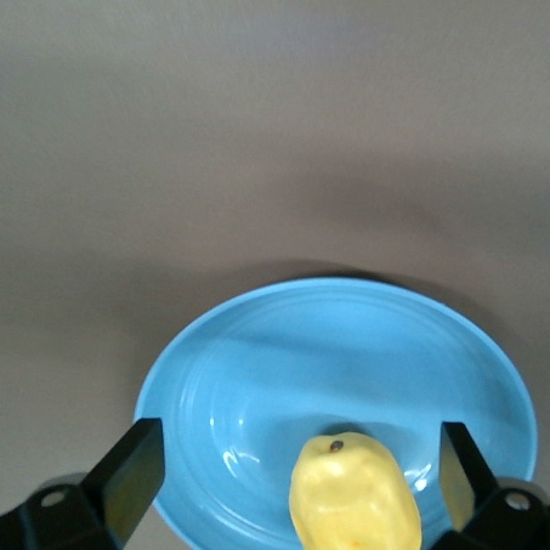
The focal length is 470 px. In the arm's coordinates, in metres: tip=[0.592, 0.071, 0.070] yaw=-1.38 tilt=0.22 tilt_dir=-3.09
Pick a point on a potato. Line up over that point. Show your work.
Potato: at (352, 499)
Spot straight below the gripper: (317, 338)
Gap right in the picture: about 0.017 m
Gap up in the picture: about -0.060 m
Picture right, in the arm's axes = (cos(yaw), sin(yaw)) = (cos(-1.38), sin(-1.38)) = (0.190, -0.982)
Picture up, in the arm's axes = (-sin(yaw), cos(yaw)) = (0.982, 0.190)
Move = gap right * picture right + gap up * picture up = 0.017 * (0.190, -0.982) + (-0.060) * (0.982, 0.190) = (-0.056, -0.028) m
Target = tip + move = (0.592, 0.071) + (-0.056, -0.028) = (0.536, 0.043) m
Length of the move = sqrt((-0.056)^2 + (-0.028)^2) = 0.063 m
Lined up already (within 0.02 m)? 0.063 >= 0.02, so no
